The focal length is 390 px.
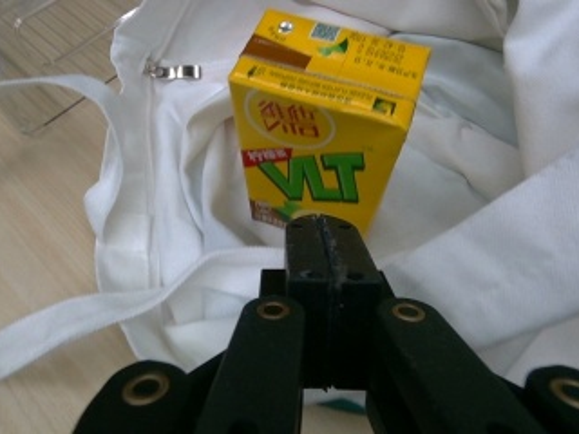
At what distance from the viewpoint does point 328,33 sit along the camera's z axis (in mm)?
141

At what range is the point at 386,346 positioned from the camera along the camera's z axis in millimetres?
67

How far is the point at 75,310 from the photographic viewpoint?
0.16 m

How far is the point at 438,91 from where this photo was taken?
24.9 cm

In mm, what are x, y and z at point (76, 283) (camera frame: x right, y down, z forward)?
(-116, 36, 209)

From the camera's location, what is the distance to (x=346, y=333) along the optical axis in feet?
0.25

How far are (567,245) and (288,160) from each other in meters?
0.10

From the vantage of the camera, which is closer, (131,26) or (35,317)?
(35,317)

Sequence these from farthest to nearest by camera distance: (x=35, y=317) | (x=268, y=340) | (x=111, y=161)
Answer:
(x=111, y=161) > (x=35, y=317) > (x=268, y=340)

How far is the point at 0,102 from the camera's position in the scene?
266 mm

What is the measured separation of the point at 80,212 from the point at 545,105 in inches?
9.48

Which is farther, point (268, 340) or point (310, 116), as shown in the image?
point (310, 116)

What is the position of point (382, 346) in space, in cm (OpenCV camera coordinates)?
(1.6, 2.3, 6.9)

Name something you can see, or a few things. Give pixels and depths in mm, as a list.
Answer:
- open white cloth bag [574, 208]: 116 mm
- yellow drink carton [321, 127]: 139 mm

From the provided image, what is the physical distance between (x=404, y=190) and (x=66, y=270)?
0.20 meters

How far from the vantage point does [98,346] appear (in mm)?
194

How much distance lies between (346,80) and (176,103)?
0.433 ft

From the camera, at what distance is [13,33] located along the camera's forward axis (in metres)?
0.30
